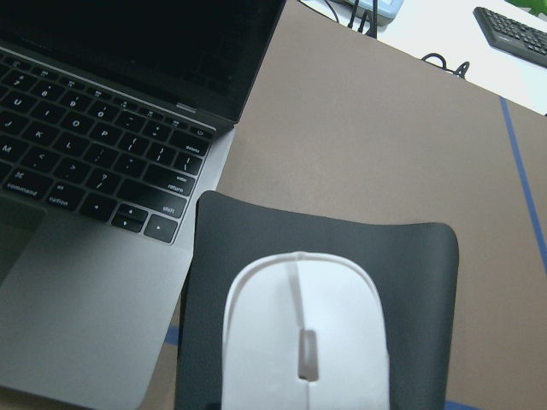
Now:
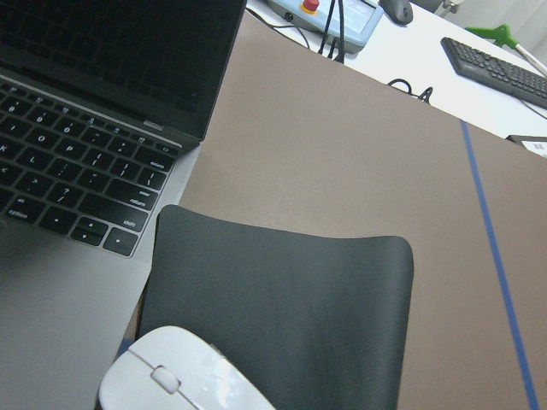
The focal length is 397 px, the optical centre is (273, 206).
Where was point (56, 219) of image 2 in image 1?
[96, 206]
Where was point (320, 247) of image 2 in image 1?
[361, 232]
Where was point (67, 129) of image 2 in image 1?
[100, 113]
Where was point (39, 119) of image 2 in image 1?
[72, 103]
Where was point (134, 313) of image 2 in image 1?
[179, 299]
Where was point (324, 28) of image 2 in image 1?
[354, 1]
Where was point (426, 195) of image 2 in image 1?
[468, 176]
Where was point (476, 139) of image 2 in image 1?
[516, 117]
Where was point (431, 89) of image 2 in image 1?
[467, 63]
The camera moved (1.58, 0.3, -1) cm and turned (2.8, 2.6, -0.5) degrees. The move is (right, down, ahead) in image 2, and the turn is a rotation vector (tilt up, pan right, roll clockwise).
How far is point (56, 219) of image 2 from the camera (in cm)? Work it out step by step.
Match in image 1: (96, 206)
Lens distortion: small
With the camera's turn undone = (96, 206) rotated by (-2.8, -2.6, 0.5) degrees = (74, 224)
Shift in x = 74 − 56 = 18 px
Pixels from centre = 74 − 273 = -199 px
Depth = (focal length × move right − pixels from centre × move ahead) / shift = (397 × 1.58 − (-199) × (-1)) / 18 = (627.26 − 199) / 18 = 428.26 / 18 = 23.8 cm
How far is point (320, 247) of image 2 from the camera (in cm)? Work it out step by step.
Match in image 1: (361, 232)
Lens distortion: small
With the camera's turn undone = (361, 232) rotated by (-2.8, -2.6, 0.5) degrees = (342, 252)
Shift in x = 342 − 320 = 22 px
Pixels from centre = 342 − 273 = 69 px
Depth = (focal length × move right − pixels from centre × move ahead) / shift = (397 × 1.58 − 69 × (-1)) / 22 = (627.26 − (-69)) / 22 = 696.26 / 22 = 31.6 cm
